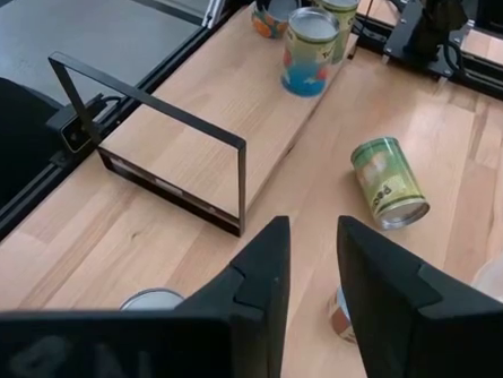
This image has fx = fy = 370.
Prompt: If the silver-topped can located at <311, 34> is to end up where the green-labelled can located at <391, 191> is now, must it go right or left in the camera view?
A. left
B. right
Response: B

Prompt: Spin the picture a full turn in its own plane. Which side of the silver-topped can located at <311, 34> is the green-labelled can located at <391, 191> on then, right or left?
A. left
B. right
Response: B

